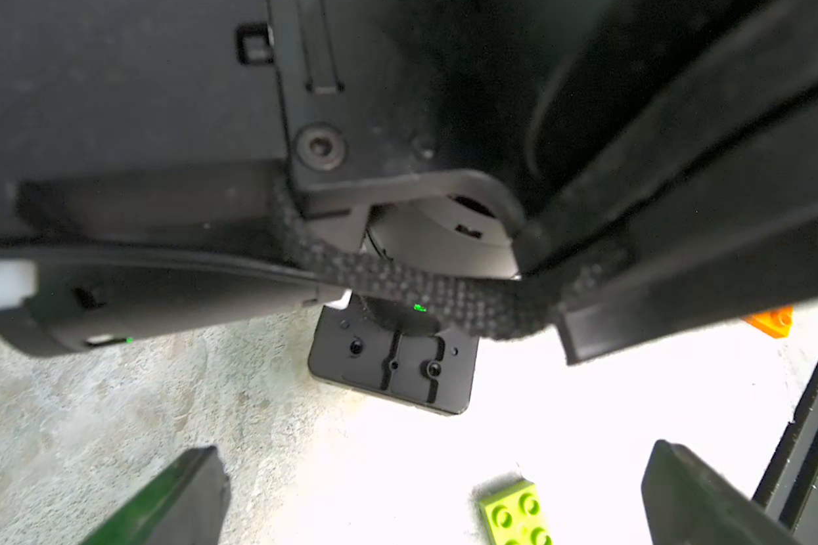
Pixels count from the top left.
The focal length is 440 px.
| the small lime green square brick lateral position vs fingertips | 0.047m to the right |
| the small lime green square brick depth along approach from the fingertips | 0.083m |
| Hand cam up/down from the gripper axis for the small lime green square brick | down |
